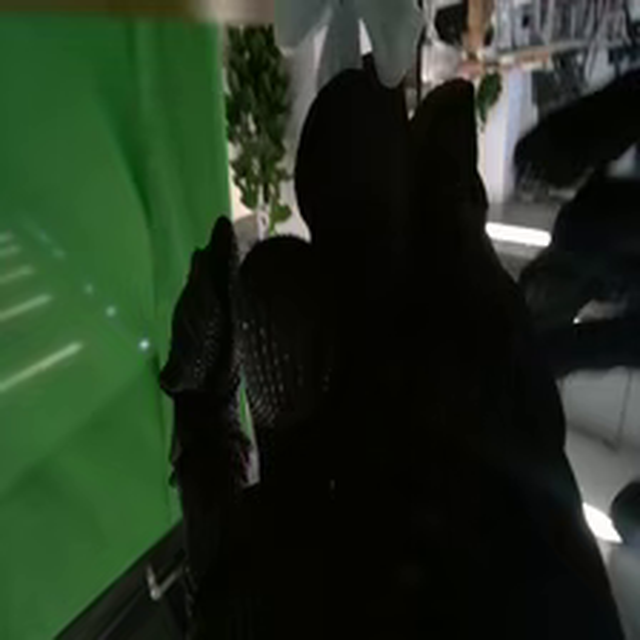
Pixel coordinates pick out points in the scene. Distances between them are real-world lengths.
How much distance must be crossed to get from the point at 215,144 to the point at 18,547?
1.028 m

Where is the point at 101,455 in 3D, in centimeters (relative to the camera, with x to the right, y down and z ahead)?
(-81.4, 28.5, 117.6)

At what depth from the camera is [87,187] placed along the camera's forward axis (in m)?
1.064

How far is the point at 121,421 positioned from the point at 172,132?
2.120 ft

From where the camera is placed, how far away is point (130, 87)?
1.119 m

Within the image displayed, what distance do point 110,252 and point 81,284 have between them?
104mm

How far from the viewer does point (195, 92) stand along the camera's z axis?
49.81 inches

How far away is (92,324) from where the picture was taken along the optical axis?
3.670ft

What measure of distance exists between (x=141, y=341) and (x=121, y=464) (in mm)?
275

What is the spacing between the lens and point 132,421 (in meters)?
1.236

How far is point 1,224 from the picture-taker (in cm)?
93.3

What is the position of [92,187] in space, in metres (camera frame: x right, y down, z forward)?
(-0.773, -0.247, 1.075)

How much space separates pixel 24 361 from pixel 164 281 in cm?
43.6

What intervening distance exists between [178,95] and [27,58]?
0.429 m

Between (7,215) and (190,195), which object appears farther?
(190,195)

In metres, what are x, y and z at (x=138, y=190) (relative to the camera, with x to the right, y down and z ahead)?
(-0.674, -0.263, 1.172)

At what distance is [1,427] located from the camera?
0.985 m

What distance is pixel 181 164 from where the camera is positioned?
1261mm

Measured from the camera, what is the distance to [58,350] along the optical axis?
3.477ft
